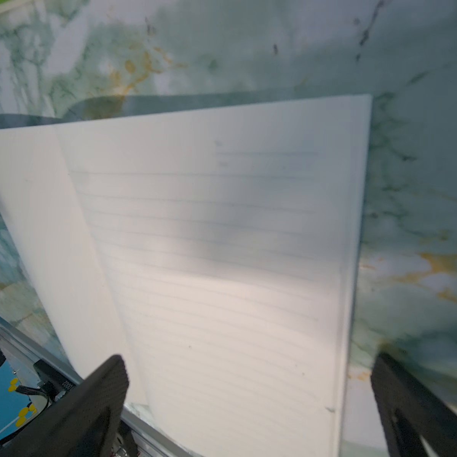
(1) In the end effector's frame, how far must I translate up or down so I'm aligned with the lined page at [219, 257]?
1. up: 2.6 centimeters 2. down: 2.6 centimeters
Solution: 1.
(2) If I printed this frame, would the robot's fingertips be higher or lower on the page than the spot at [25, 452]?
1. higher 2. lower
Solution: 1.
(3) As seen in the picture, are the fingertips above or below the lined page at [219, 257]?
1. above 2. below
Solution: 2.
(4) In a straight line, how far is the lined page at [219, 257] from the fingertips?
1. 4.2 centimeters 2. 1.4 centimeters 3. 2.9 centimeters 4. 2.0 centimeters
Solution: 1.
